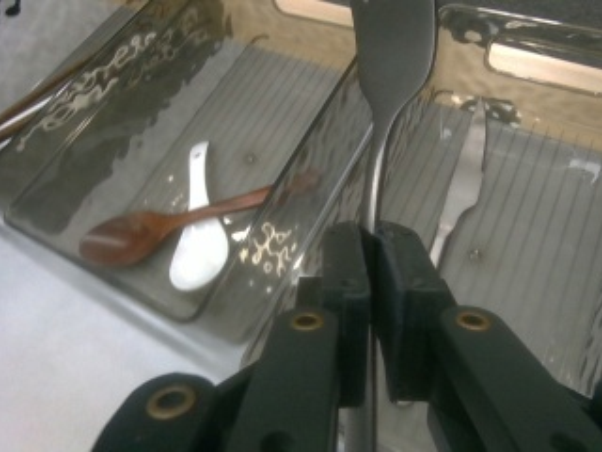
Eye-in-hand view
20 centimeters: is the white spoon @ (x=196, y=247) farther than that from the camera?
Options: Yes | No
=> Yes
What's the z-distance of the wooden spoon @ (x=166, y=225) from the camera?
Options: 16.0 centimeters | 30.2 centimeters
=> 30.2 centimeters
the camera and the metal utensil @ (x=390, y=57) less than 5 centimeters apart?
Options: No | Yes
=> No
How far does the white spoon @ (x=196, y=247) sit from the wooden spoon @ (x=166, y=225)?
Options: 3.1 centimeters | 5.3 centimeters
=> 3.1 centimeters
Which is further off, point (x=382, y=72) or point (x=81, y=76)?
Options: point (x=382, y=72) | point (x=81, y=76)
=> point (x=81, y=76)
